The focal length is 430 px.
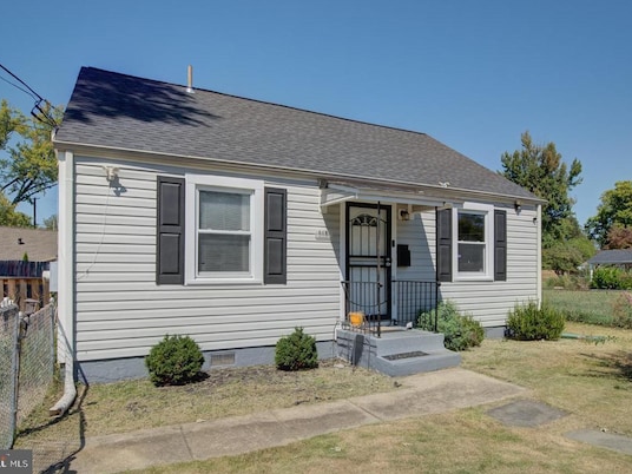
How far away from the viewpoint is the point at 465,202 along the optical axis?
911 cm

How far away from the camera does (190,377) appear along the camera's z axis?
6127mm

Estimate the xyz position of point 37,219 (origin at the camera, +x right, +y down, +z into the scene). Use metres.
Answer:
(-22.86, -1.41, 36.60)

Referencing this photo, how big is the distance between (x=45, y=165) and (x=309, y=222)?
3121cm

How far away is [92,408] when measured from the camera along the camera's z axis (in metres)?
5.09

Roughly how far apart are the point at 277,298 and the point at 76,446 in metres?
3.59

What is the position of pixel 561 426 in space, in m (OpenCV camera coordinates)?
(2.56, 1.97, 4.42)

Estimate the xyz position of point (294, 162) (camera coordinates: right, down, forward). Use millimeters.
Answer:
(-370, -1289, 7496)

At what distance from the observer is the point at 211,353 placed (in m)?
6.70

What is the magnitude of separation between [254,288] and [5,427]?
3.68 meters

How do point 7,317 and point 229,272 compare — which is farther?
point 229,272

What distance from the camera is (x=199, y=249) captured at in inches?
264

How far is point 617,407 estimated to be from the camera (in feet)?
16.2

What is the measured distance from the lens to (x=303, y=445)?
400 cm

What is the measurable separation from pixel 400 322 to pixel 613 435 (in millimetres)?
4401

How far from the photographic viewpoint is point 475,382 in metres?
6.04

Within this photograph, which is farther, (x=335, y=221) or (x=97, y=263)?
(x=335, y=221)

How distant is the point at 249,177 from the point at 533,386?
5173mm

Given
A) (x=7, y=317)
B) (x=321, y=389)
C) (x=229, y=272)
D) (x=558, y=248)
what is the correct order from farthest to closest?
1. (x=558, y=248)
2. (x=229, y=272)
3. (x=321, y=389)
4. (x=7, y=317)

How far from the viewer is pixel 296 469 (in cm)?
348

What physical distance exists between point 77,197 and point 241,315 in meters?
2.84

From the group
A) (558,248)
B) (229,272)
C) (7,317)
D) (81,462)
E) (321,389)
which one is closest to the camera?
(81,462)

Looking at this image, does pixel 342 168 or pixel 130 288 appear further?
pixel 342 168
